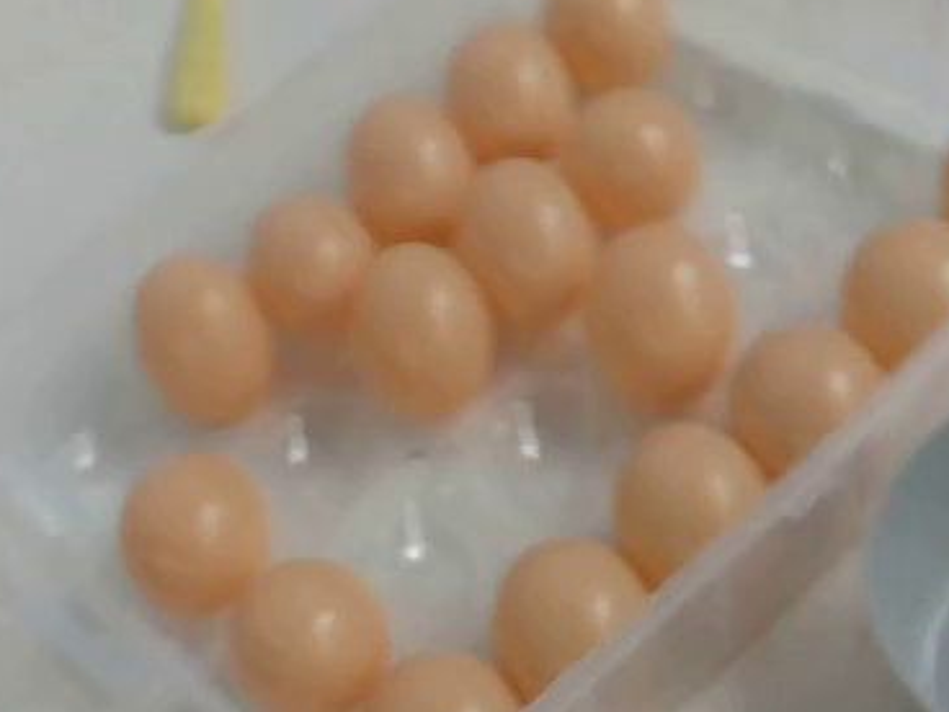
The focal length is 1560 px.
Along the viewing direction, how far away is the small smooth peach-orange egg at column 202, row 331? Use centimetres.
47.1 cm
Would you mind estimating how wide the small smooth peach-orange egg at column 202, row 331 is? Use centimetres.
4.1 cm
